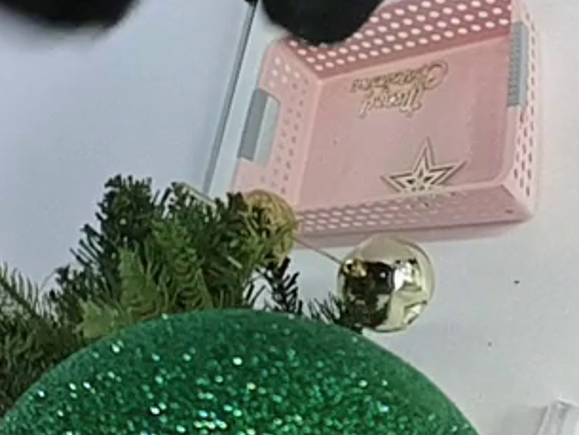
Which has the larger distance to the camera, pixel (519, 348) or pixel (238, 331)? Answer: pixel (519, 348)
Pixel (238, 331) and pixel (555, 175): distance, in m? Answer: about 0.485 m
For this image, determine the depth of pixel (403, 80). Measure in m. Answer: about 0.649 m
Which sits further from the lens, pixel (333, 128) or pixel (450, 297)? Answer: pixel (333, 128)
What's the distance from my viewpoint to pixel (69, 135), in m? Answer: about 0.686 m
Find the depth of pixel (555, 175). Measure in m. Answer: about 0.503 m
Find the distance between pixel (450, 297) and pixel (403, 80). Measure in m. Answer: about 0.239 m
